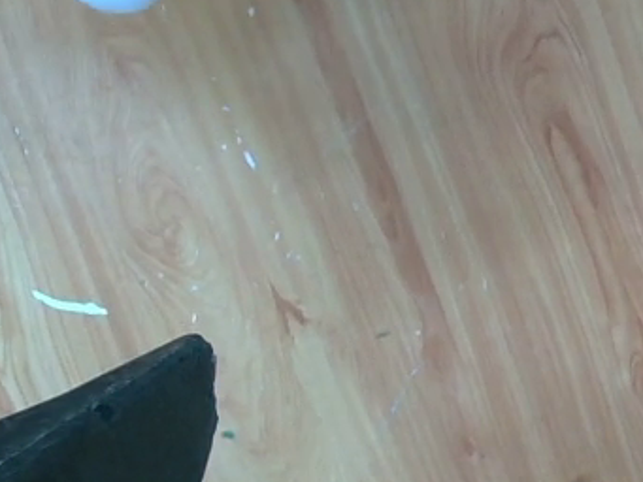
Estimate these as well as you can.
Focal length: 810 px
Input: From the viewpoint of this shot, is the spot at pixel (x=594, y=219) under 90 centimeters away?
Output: Yes.
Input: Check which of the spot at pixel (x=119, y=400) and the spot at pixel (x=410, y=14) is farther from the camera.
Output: The spot at pixel (x=410, y=14).
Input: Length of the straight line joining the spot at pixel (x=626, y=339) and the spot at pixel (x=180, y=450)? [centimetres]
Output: I'd say 31.6 centimeters.
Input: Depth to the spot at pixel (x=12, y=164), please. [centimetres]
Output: It's 40.7 centimeters away.
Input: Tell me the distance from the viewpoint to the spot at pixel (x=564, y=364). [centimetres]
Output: Its depth is about 39.7 centimeters.
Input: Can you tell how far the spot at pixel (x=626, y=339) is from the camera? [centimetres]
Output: Approximately 39.6 centimeters.
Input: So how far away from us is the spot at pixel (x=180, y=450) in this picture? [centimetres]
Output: The spot at pixel (x=180, y=450) sits about 13.6 centimeters away.
